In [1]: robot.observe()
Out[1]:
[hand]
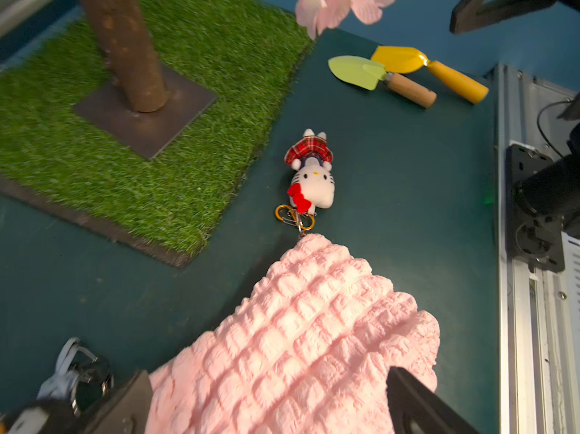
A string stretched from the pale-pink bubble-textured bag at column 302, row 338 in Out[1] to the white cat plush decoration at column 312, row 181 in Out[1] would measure 171 mm.
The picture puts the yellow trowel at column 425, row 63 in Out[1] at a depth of 451 mm.
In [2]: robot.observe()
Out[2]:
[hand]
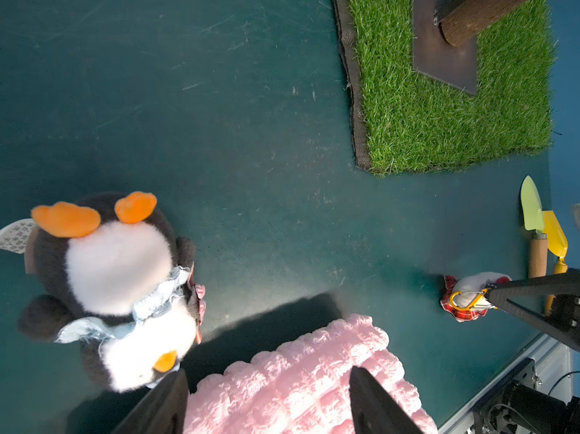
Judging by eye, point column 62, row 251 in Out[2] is 103 mm from the camera.
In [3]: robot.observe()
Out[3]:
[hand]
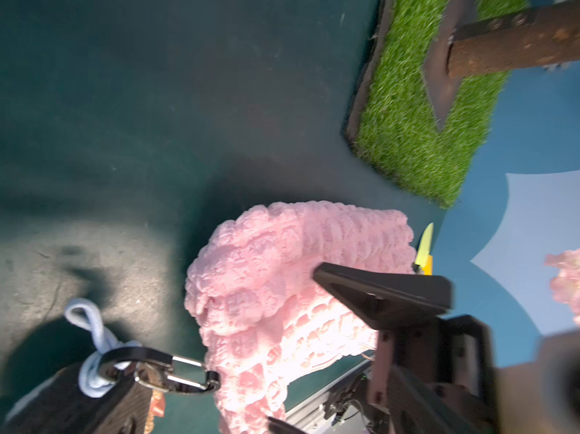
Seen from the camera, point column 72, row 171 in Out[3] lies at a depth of 113 mm.
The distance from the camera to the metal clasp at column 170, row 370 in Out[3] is 89 mm.
